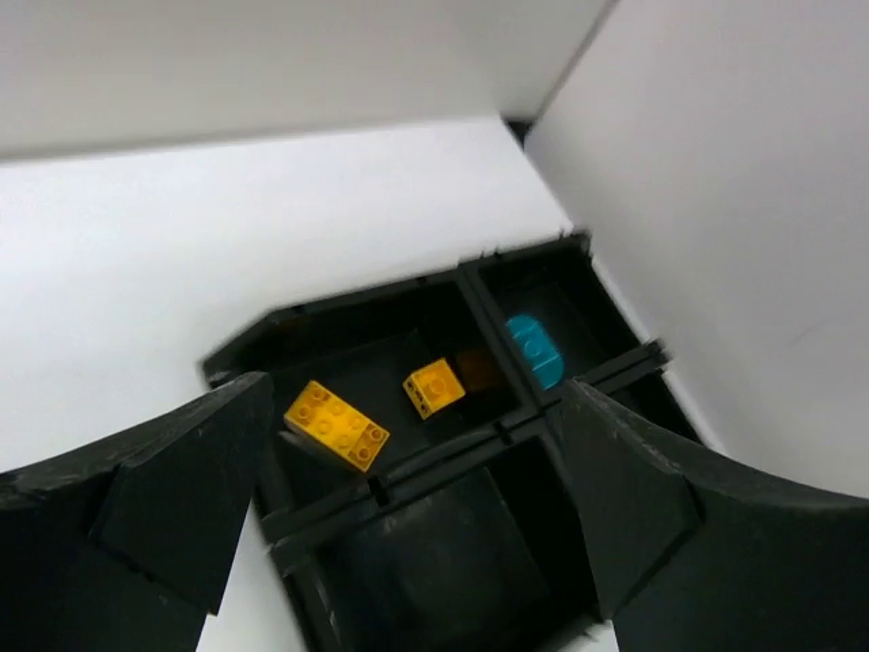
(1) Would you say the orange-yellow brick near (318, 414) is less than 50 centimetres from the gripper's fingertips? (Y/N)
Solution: Y
